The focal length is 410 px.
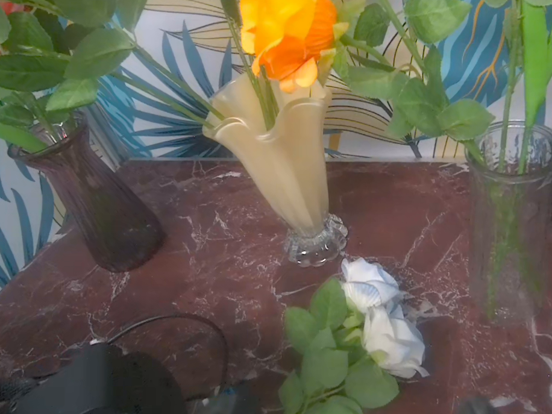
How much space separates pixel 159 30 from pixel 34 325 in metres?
0.467

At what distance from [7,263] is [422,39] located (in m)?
0.823

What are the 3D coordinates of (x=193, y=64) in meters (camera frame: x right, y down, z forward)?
(-0.140, -0.238, 0.745)

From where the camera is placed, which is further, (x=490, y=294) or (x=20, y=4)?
(x=490, y=294)

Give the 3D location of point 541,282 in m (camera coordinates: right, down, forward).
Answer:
(0.271, 0.072, 0.378)

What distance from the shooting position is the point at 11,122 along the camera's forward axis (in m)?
0.523

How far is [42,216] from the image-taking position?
0.874 metres

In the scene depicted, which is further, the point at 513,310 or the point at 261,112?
the point at 261,112

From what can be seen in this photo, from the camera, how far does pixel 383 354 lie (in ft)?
1.292

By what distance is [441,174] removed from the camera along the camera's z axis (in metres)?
0.601

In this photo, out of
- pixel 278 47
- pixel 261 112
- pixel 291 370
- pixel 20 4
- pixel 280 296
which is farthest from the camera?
pixel 280 296

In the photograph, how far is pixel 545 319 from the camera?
40.1 cm

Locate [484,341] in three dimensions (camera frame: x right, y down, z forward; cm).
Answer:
(22.4, 13.4, 40.9)

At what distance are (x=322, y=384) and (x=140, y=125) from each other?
67.1 centimetres

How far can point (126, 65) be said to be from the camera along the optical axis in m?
0.807

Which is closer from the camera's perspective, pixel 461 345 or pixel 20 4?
pixel 20 4

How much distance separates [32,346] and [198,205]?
11.41 inches

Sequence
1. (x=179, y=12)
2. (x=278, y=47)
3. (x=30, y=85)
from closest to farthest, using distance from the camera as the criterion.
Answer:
(x=278, y=47), (x=30, y=85), (x=179, y=12)

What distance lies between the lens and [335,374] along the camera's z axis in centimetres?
40.9

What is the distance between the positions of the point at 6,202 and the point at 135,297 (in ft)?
1.160

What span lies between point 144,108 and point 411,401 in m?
0.710

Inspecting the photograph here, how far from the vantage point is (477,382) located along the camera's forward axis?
1.266 ft

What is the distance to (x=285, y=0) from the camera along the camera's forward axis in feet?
0.710
